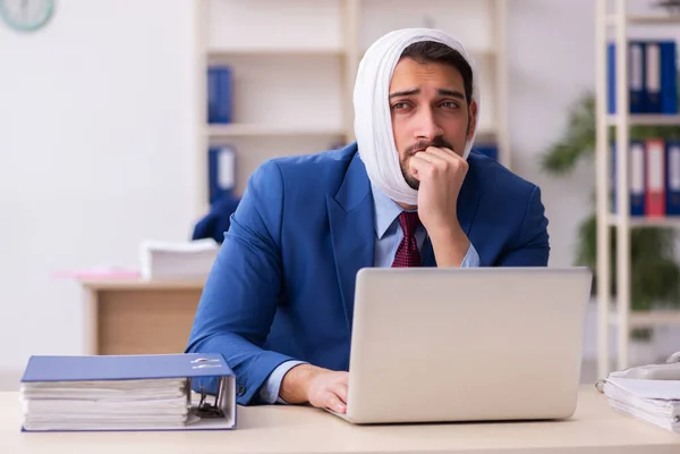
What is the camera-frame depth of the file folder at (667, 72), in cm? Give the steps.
Edge pixels: (668, 41), (669, 114)
Actual size across the line of sight ~ 30.5 cm
Size in pixels = sqrt((669 - 668)**2 + (114 - 41)**2) = 73 px
Focal length ~ 1060 px
Depth = focal length * actual size / size in pixels = 1060 * 30.5 / 73 = 442.9 cm
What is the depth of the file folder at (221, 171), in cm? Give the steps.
Edge pixels: (214, 145), (215, 202)
Actual size across the line of sight ~ 28.8 cm
Size in pixels = sqrt((215 - 214)**2 + (202 - 145)**2) = 57 px
Depth = focal length * actual size / size in pixels = 1060 * 28.8 / 57 = 535.6 cm
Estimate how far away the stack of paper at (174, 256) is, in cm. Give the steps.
Edge pixels: (139, 254), (217, 251)
Actual size across the line of sight ~ 25.3 cm
Size in pixels = sqrt((217 - 139)**2 + (254 - 251)**2) = 78 px
Depth = focal length * actual size / size in pixels = 1060 * 25.3 / 78 = 343.8 cm
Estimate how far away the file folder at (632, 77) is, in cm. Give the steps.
Edge pixels: (631, 41), (631, 112)
Actual size across the line of sight ~ 29.9 cm
Size in pixels = 112 - 41 = 71 px
Depth = focal length * actual size / size in pixels = 1060 * 29.9 / 71 = 446.4 cm
